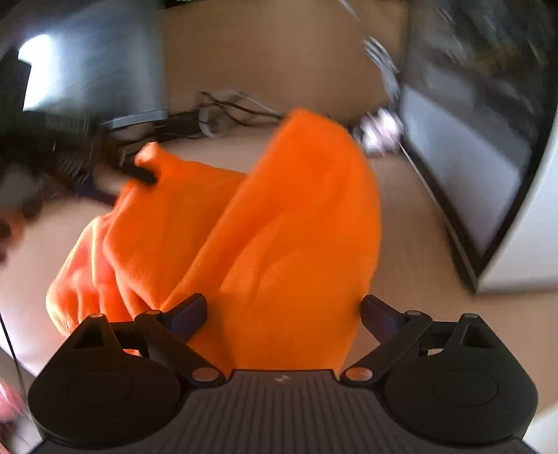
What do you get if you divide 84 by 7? 12
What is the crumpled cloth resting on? The cloth is resting on a light-coloured tabletop.
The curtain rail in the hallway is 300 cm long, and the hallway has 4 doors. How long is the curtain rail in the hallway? 300 cm
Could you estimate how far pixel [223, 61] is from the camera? Pixel [223, 61] sits about 0.416 m away.
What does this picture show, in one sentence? A black gripper is at a bunched-up piece of bright orange fabric on a light tabletop, with screens and cables blurred behind it.
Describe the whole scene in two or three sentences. A bright orange cloth is bunched up on a pale table, with a black two-fingered gripper in front of it. Another dark device is blurred at the left edge. Behind the cloth are some cables and dark screen-like panels on both sides.
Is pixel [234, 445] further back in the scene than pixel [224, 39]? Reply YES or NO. NO.
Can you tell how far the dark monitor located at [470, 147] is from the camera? That's 0.207 m.
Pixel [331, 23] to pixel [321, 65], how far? It's about 0.091 m.
